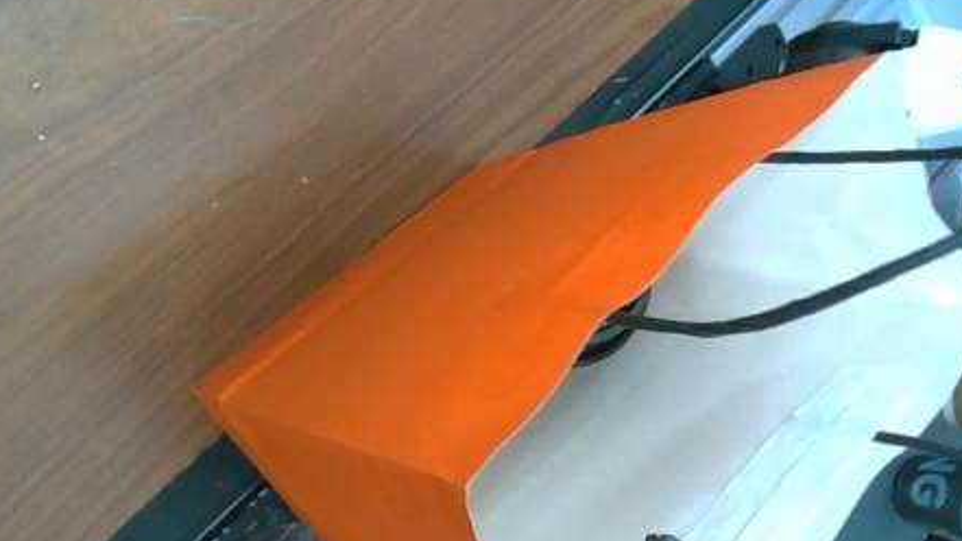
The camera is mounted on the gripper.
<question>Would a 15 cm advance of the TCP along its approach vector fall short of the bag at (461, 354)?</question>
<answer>no</answer>
